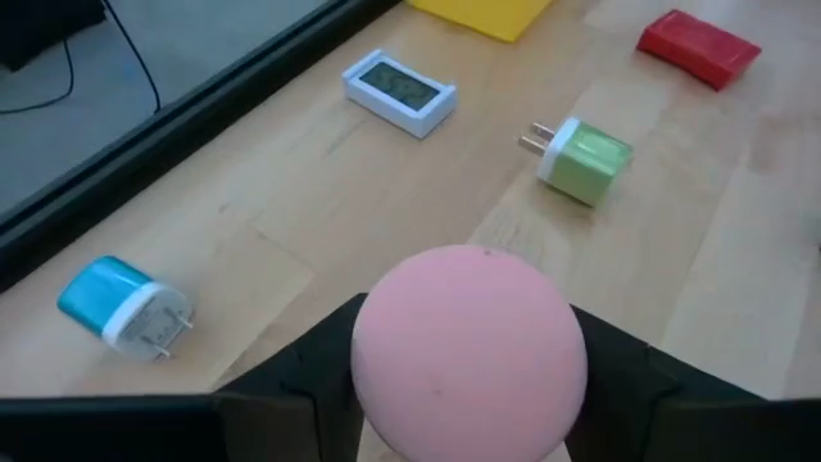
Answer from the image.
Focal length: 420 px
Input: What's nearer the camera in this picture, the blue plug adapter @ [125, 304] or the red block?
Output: the blue plug adapter
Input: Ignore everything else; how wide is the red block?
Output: roughly 3.5 cm
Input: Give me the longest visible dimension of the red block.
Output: roughly 6.3 cm
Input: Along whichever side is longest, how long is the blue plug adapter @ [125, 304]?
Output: roughly 4.4 cm
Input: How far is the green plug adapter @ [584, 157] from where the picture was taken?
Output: roughly 19.6 cm
